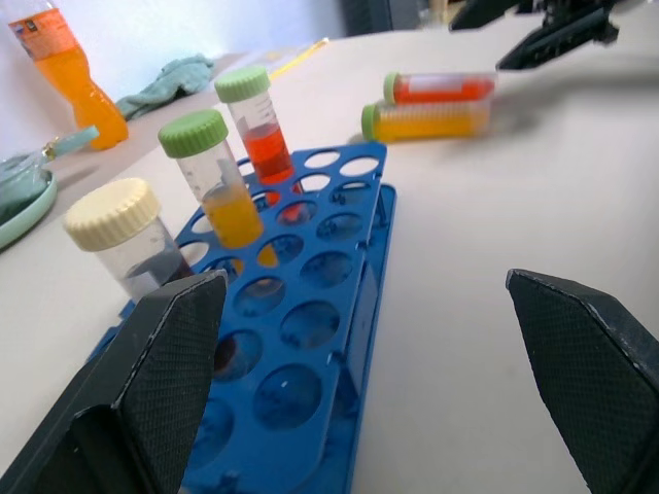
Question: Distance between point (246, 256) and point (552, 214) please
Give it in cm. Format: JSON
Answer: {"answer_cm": 19}

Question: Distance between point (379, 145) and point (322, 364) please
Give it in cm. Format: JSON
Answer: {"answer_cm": 18}

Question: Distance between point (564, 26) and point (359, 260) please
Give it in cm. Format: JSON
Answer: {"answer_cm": 28}

